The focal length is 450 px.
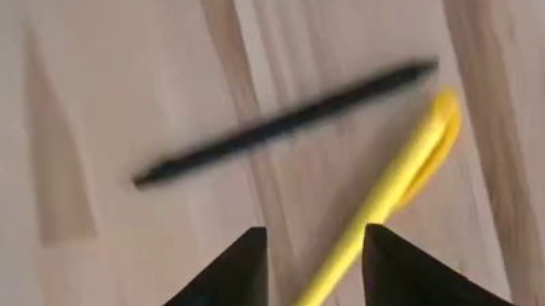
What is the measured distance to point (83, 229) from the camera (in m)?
0.218

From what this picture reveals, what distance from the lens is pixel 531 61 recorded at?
7.27 inches

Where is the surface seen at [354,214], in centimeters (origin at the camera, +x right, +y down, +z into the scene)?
(3.6, 2.7, 19.3)

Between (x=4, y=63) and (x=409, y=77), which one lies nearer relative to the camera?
(x=409, y=77)

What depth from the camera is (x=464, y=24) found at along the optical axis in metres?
0.189

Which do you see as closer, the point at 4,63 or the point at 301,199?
the point at 301,199

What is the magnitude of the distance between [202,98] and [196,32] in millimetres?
31

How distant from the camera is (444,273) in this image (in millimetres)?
76

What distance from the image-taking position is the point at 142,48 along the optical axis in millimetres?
212

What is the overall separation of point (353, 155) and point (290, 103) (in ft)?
0.120

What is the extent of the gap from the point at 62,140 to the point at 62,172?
0.051 feet

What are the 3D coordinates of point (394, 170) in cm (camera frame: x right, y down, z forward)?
(5.1, 0.7, 18.6)

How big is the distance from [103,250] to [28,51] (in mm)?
106

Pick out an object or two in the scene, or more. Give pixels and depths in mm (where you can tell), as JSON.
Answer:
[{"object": "black pen", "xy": [283, 125], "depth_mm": 197}, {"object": "yellow pen", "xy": [372, 217]}]

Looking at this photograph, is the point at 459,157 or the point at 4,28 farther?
the point at 4,28

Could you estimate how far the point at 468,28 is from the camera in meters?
0.189

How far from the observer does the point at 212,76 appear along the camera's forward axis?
20.7 cm

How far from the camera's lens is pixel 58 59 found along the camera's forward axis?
8.63 inches
